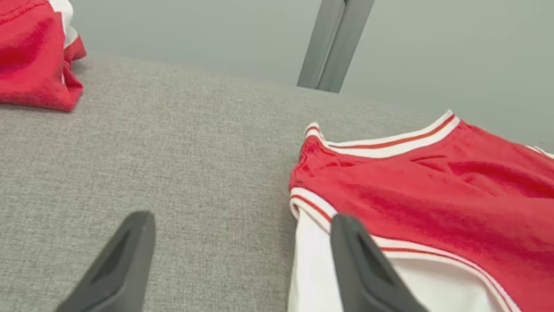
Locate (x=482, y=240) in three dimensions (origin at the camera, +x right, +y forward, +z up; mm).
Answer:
(100, 220, -42)

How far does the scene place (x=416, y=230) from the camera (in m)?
0.225

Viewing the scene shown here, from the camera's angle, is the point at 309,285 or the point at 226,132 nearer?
the point at 309,285

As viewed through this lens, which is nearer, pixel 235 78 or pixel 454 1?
pixel 235 78

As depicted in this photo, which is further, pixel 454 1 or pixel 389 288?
pixel 454 1

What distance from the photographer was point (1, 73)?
0.875ft

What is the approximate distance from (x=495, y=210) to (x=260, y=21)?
536 mm

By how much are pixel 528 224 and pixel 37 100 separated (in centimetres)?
28.5

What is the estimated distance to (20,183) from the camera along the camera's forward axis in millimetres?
211

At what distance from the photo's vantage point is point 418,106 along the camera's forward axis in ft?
2.594

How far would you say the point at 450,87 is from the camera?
776mm

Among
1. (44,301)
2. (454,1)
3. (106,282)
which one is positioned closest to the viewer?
(106,282)

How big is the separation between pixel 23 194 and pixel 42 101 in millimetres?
84

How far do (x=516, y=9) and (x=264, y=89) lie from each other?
1.697 feet

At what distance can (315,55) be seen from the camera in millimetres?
725

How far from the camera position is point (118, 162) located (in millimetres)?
245

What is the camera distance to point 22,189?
0.685ft

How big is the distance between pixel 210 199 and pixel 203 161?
3.7cm

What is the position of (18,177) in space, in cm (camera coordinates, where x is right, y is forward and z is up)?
(-13.6, 21.4, -1.0)

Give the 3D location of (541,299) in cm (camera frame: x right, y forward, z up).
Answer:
(12.4, 20.9, -6.7)

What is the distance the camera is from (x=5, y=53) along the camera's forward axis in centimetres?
26.6

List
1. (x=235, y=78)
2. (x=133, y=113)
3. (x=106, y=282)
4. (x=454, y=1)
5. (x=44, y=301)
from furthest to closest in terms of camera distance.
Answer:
1. (x=454, y=1)
2. (x=235, y=78)
3. (x=133, y=113)
4. (x=44, y=301)
5. (x=106, y=282)

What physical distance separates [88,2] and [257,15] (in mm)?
254
